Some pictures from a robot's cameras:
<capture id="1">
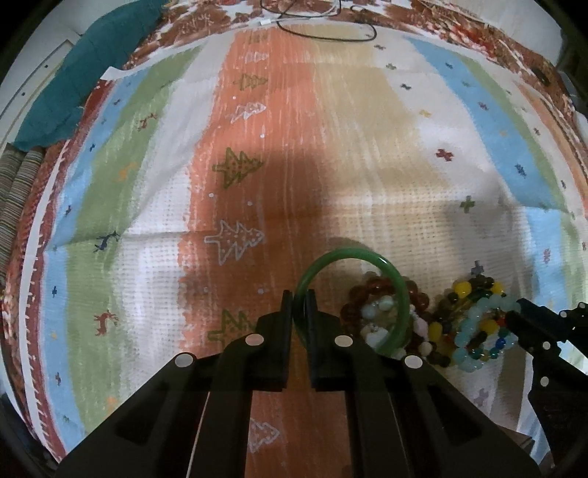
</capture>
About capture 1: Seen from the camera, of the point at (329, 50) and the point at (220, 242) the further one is the point at (329, 50).
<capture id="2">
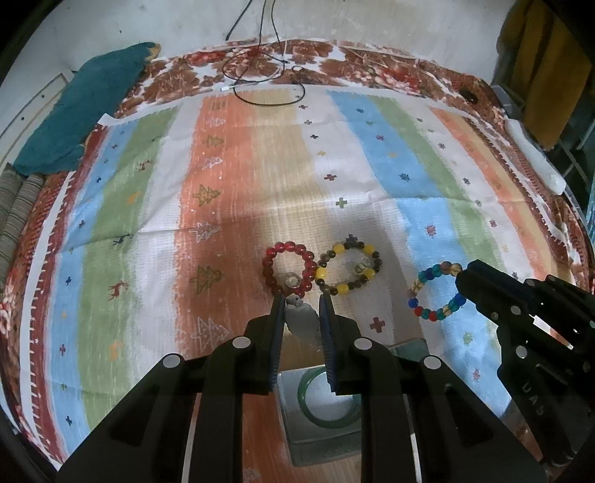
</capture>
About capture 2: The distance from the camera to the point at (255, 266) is 26.4 cm.
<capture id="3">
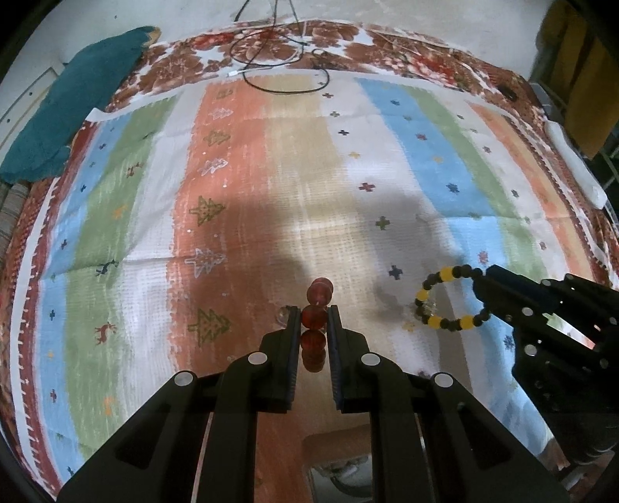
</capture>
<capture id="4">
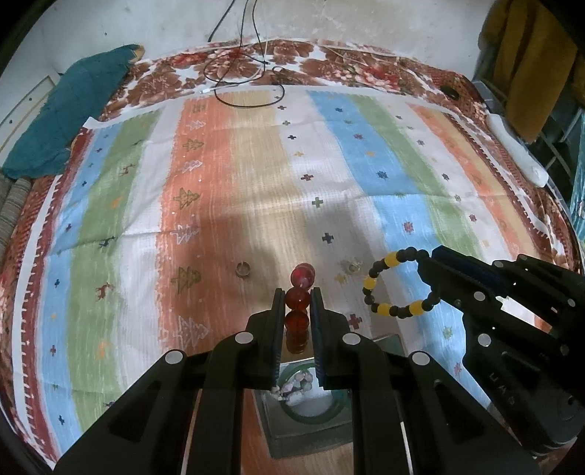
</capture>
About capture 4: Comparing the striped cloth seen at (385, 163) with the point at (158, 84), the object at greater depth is the point at (158, 84).
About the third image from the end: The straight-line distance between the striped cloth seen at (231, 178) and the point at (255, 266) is 14.9 cm.
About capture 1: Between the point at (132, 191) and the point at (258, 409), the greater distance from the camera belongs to the point at (132, 191).
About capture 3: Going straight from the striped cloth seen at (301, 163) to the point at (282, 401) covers 27.5 cm.
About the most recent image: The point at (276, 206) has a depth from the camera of 31.4 cm.
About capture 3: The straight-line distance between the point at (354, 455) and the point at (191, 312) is 19.7 cm.
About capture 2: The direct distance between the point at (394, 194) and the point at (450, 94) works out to 73.9 cm.
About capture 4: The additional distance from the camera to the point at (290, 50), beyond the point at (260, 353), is 53.0 cm.
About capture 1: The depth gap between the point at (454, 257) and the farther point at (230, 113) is 5.1 cm.
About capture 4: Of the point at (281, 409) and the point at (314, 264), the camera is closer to the point at (281, 409).
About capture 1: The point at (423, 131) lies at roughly 17.8 cm from the camera.
